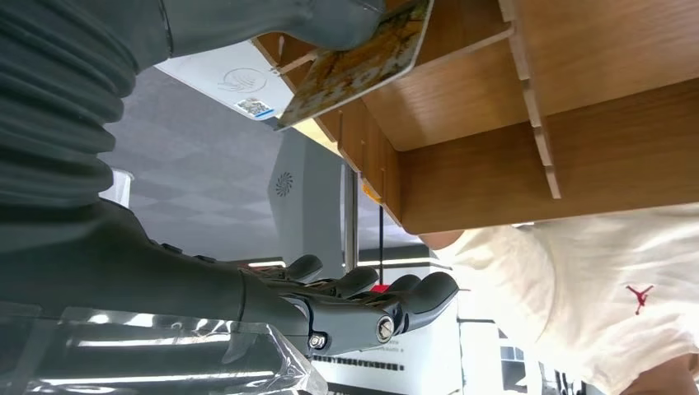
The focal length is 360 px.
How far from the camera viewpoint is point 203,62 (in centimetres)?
22.8

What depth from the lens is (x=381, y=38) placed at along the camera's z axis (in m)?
0.122

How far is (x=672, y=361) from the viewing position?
606 mm

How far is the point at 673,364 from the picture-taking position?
60.4 cm

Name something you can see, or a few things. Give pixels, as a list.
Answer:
- yellow-patterned card (358, 67)

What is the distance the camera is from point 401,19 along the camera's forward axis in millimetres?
123

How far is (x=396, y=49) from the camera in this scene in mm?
106

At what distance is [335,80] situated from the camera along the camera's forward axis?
0.119 m

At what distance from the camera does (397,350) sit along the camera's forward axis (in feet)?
14.852
